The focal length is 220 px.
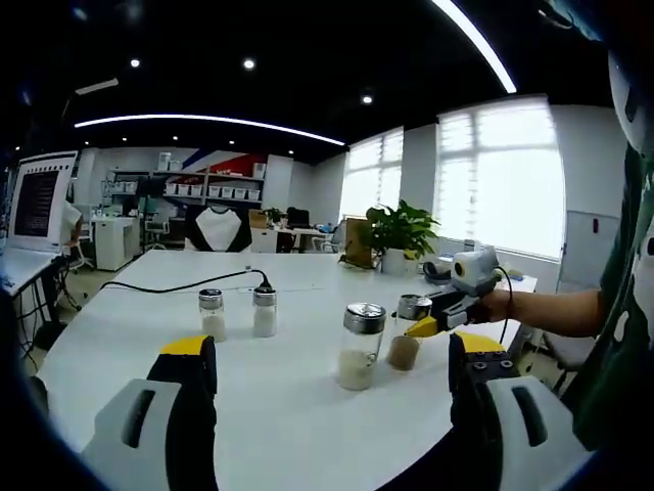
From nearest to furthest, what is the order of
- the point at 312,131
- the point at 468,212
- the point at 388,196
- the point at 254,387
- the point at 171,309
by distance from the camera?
the point at 254,387, the point at 171,309, the point at 468,212, the point at 388,196, the point at 312,131

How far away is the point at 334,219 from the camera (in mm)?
4761

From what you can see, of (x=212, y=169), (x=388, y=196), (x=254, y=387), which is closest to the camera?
(x=254, y=387)

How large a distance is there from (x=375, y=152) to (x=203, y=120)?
146.98 inches

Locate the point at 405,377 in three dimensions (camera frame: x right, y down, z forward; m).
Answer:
(0.112, 0.213, 0.278)

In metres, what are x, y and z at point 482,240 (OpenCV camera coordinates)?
(1.656, -0.023, 1.976)

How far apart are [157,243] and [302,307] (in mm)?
4790

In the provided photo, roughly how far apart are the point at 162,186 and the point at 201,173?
67.78 inches

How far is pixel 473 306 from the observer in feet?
0.882

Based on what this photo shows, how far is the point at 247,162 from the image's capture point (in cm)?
490.1

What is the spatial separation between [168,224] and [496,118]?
19.608 feet

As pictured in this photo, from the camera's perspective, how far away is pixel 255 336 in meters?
0.362

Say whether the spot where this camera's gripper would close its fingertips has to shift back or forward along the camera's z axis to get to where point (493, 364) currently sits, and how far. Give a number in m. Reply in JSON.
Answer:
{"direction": "back", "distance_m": 0.062}

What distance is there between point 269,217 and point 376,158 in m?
2.171

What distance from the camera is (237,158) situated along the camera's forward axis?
475.5 centimetres

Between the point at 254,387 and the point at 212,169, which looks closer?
the point at 254,387

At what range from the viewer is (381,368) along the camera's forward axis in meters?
0.304

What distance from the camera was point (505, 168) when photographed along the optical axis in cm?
168.0

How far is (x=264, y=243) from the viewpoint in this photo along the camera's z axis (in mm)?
2881

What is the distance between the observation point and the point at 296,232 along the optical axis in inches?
123.80

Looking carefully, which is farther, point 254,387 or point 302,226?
point 302,226

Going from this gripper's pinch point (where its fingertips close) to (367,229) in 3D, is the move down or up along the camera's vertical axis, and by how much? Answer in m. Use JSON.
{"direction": "up", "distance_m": 0.116}

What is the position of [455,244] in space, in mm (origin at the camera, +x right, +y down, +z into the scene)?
(1433, 24, 2255)

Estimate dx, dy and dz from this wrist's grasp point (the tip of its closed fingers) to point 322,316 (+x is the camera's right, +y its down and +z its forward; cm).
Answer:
(-2.6, 12.6, 36.9)

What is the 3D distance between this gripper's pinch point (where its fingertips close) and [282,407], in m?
0.181

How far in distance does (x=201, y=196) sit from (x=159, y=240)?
142.0 cm

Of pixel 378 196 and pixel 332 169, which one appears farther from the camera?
pixel 332 169
